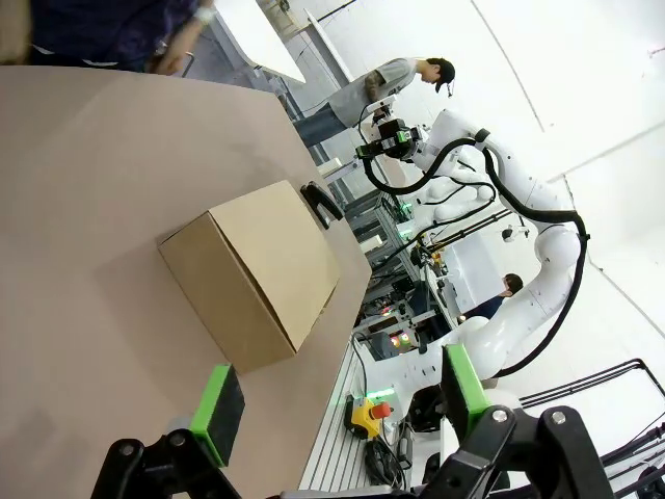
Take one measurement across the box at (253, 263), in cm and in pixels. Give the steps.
Real size ~ 17.6 cm
Edge pixels: (218, 206), (302, 342)
Size in pixels = sqrt((302 - 218)**2 + (342 - 206)**2) = 160 px
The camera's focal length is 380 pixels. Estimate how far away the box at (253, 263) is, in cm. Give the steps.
Distance = focal length * real size / size in pixels = 380 * 17.6 / 160 = 41.8 cm
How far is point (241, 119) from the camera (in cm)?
72.7
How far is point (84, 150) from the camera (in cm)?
33.4
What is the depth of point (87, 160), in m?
0.334
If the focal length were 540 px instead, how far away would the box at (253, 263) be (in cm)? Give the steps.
Distance = focal length * real size / size in pixels = 540 * 17.6 / 160 = 59.4 cm
